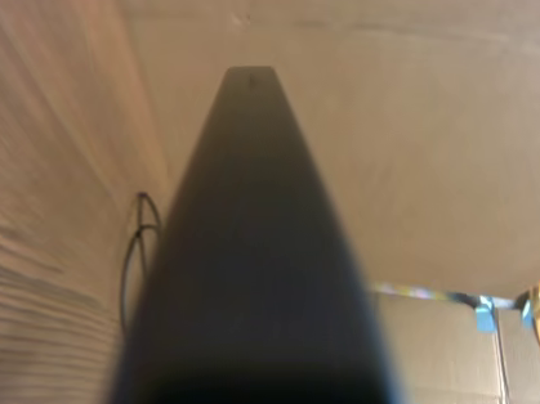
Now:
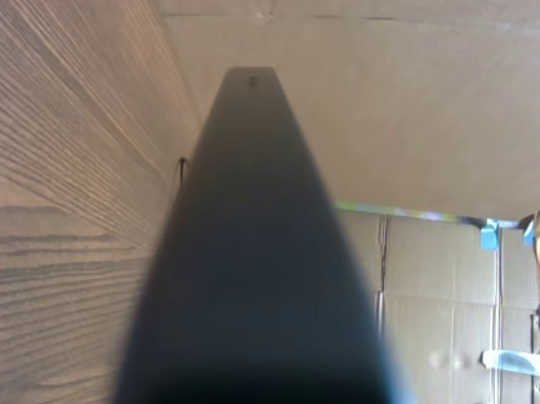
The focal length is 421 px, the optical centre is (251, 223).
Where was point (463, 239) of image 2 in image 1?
[457, 320]
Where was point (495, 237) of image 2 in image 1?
[491, 318]
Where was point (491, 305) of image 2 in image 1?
[497, 397]
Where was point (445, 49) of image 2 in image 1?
[438, 69]
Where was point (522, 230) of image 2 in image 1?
[519, 311]
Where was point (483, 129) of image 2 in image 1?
[478, 177]
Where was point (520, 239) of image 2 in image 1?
[518, 321]
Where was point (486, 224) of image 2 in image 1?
[480, 303]
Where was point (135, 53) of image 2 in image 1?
[86, 28]
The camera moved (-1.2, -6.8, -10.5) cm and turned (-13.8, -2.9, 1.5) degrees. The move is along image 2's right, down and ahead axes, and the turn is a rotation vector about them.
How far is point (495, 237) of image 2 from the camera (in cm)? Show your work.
Same point in image 1: (491, 318)
Lens distortion: small
With the camera's turn undone = (491, 318) rotated by (13.8, 2.9, -1.5) degrees = (515, 210)
Disparity in y = 210 - 237 = -27 px
Pixels from centre = 210 - 223 = -13 px
Depth = (focal length * move down - pixels from centre * move ahead) / disparity = (421 * (-6.8) - (-13) * (-10.5)) / (-27) = (-2862.8 - 136.5) / (-27) = -2999.3 / (-27) = 111.1 cm
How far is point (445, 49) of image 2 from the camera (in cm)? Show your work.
Same point in image 1: (438, 69)
Lens distortion: small
With the camera's turn undone = (438, 69) rotated by (13.8, 2.9, -1.5) degrees = (486, -72)
Disparity in y = -72 - 49 = -121 px
Pixels from centre = -72 - 223 = -295 px
Depth = (focal length * move down - pixels from centre * move ahead) / disparity = (421 * (-6.8) - (-295) * (-10.5)) / (-121) = (-2862.8 - 3097.5) / (-121) = -5960.3 / (-121) = 49.3 cm
